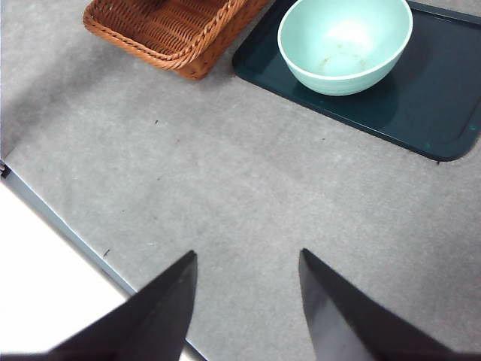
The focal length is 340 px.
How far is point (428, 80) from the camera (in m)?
0.333
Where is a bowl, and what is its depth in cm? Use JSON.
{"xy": [345, 41], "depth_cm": 37.2}
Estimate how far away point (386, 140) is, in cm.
32.1
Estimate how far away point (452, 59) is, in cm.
33.5
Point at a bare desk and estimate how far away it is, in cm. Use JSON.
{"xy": [225, 165], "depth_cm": 35.7}
